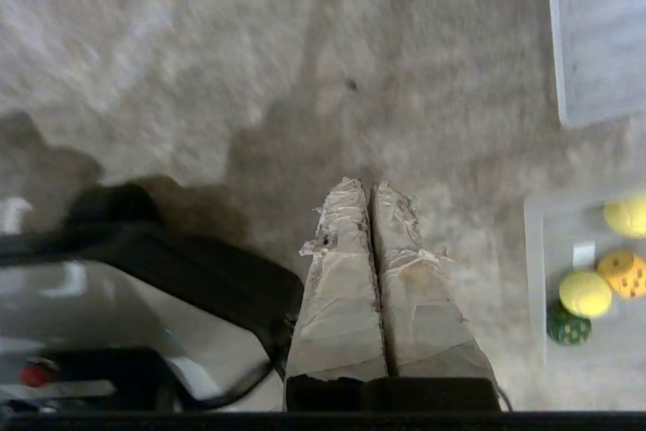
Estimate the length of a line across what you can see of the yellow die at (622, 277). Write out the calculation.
Actual span ≈ 5.4 cm
Edge pixels: (612, 288), (641, 259)
Span in the image = √((641 − 612)² + (288 − 259)²) = 41 px
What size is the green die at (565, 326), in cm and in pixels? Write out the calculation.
Actual span ≈ 4.9 cm
Edge pixels: (556, 342), (573, 314)
Span in the image = √((573 − 556)² + (342 − 314)²) = 33 px
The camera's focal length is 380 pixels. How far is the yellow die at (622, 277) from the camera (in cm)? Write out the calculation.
Depth = focal length × actual span ÷ span in the image = 380 × 5.4 ÷ 41 = 50.0 cm
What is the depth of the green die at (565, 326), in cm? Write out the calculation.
Depth = focal length × actual span ÷ span in the image = 380 × 4.9 ÷ 33 = 56.4 cm
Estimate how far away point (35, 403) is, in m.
0.397
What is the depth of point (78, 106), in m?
0.517
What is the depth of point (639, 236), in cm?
52.1
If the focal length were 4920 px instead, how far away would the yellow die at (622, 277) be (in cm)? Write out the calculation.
Depth = focal length × actual span ÷ span in the image = 4920 × 5.4 ÷ 41 = 648.0 cm
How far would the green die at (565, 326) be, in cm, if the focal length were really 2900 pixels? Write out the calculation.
Depth = focal length × actual span ÷ span in the image = 2900 × 4.9 ÷ 33 = 430.6 cm
